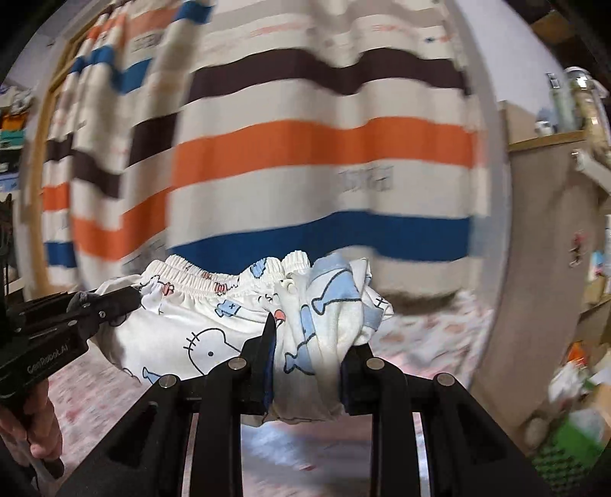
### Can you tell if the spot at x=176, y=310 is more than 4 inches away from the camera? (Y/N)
Y

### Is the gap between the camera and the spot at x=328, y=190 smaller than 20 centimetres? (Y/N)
N

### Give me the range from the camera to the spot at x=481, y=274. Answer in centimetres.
about 28.5 centimetres

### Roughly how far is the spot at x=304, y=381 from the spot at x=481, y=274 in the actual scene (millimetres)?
about 337 millimetres

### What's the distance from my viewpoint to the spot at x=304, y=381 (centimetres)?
about 8.3 centimetres

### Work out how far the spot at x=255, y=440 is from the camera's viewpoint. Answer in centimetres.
about 22.0 centimetres

